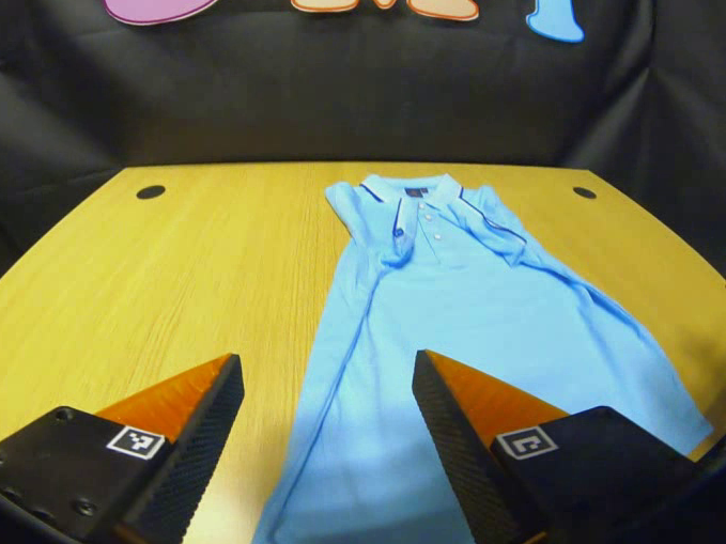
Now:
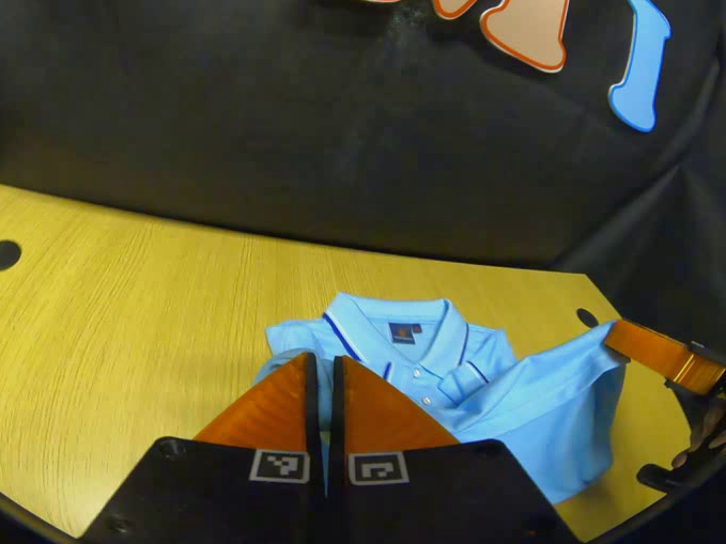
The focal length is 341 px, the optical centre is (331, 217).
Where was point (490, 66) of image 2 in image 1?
[426, 26]
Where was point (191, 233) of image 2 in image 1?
[277, 164]
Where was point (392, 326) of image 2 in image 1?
[407, 189]
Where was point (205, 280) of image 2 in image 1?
[290, 181]
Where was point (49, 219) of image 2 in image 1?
[178, 173]
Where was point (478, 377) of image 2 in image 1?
[472, 210]
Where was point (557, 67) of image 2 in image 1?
[474, 15]
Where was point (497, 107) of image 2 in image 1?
[440, 50]
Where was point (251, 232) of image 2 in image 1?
[315, 159]
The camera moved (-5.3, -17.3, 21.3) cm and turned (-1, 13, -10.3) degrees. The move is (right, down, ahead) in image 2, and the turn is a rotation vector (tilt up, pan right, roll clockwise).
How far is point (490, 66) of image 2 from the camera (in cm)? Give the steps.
Match in image 1: (426, 26)
Lens distortion: too large to triangulate
Estimated depth ~ 28.8 cm
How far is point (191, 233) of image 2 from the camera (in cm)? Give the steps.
Match in image 1: (277, 164)
Lens distortion: too large to triangulate
Estimated depth ~ 37.4 cm
